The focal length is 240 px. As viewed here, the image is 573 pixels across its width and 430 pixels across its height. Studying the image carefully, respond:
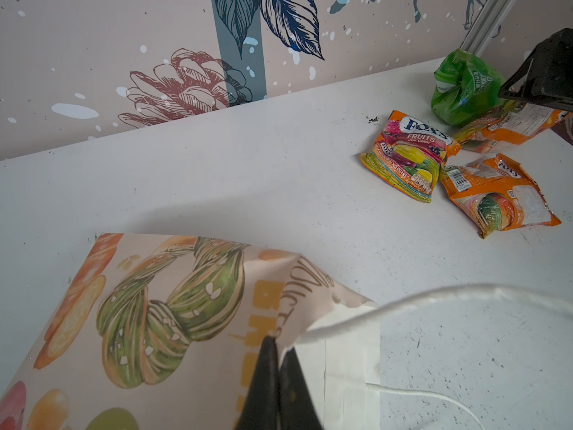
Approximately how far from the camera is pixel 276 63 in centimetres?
50.5

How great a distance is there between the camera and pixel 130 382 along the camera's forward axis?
115 mm

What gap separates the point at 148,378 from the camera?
11.4 centimetres

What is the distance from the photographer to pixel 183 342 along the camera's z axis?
12.1 cm

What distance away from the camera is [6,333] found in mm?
284

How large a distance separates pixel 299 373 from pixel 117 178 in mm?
457

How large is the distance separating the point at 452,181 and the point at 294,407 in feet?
1.436

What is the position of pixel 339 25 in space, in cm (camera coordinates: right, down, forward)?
(10.9, -36.8, 50.0)

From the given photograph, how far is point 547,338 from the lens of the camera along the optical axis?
0.322 meters

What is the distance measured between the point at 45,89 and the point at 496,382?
0.749m

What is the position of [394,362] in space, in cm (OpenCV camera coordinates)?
(12.8, 16.3, 29.7)

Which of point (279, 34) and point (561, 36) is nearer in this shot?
point (561, 36)

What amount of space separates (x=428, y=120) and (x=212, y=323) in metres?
0.569

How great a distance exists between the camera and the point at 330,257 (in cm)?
35.8

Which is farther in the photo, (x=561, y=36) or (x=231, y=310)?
(x=561, y=36)

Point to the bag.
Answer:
(157, 316)

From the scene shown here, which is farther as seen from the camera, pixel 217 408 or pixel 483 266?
pixel 483 266

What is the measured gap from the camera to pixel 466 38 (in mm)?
650
